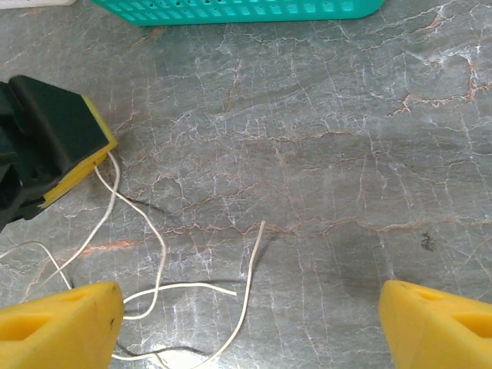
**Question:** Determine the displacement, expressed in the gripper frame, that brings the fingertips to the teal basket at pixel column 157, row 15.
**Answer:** 66 mm left, 86 mm up and 177 mm forward

